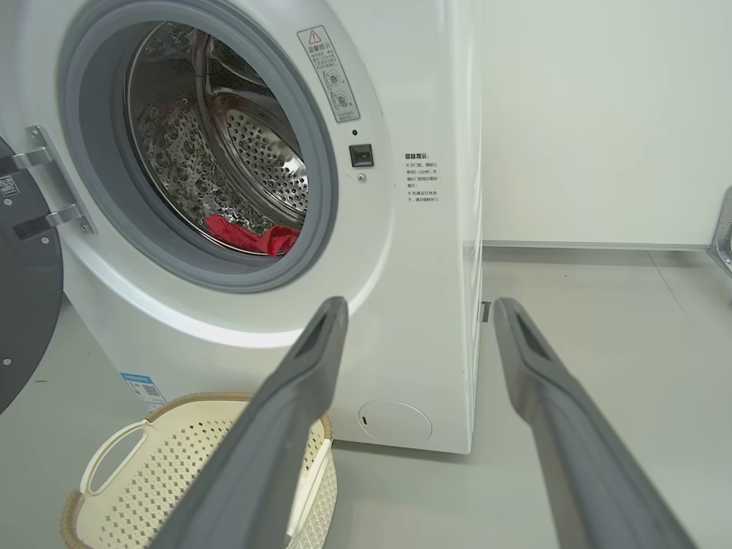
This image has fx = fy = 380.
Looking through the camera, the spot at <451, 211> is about 32cm away.
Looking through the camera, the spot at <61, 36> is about 36cm away.
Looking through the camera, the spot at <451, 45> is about 26cm away.
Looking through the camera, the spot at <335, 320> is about 9cm away.
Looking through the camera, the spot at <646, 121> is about 68cm away.
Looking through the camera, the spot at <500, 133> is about 78cm away.
